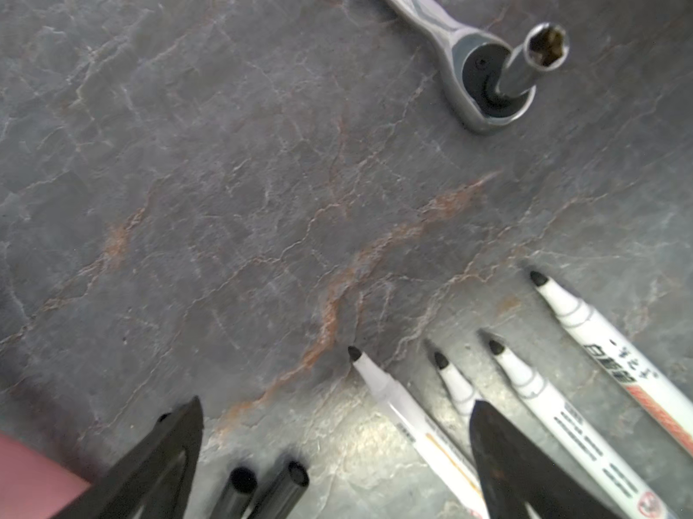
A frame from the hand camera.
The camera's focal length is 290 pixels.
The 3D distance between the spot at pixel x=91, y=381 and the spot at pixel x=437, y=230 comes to 7.3 inches.
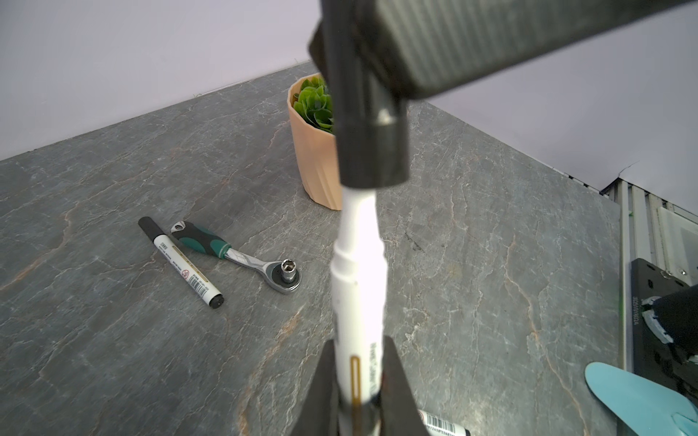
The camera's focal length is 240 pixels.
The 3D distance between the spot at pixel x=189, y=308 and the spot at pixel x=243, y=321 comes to 2.1 inches.
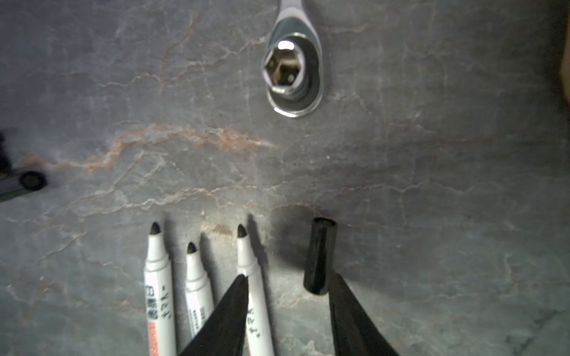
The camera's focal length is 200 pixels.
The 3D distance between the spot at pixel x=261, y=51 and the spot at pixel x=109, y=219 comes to 5.3 inches.
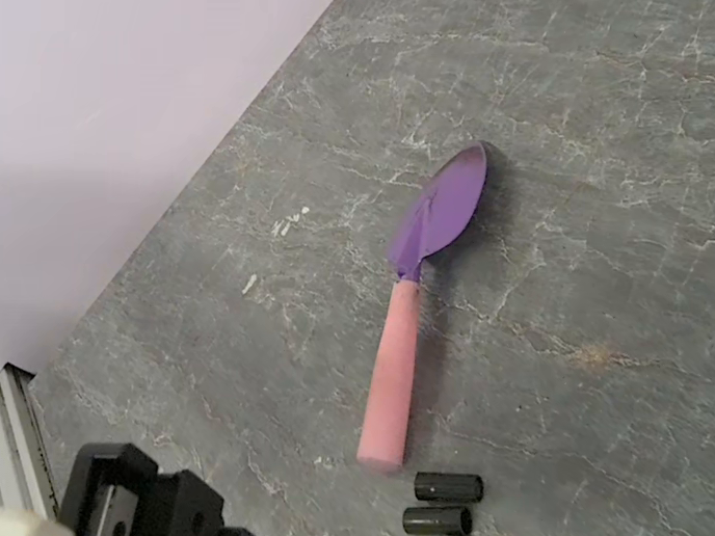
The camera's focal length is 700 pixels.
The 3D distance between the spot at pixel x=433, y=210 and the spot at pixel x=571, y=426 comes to 5.9 inches.
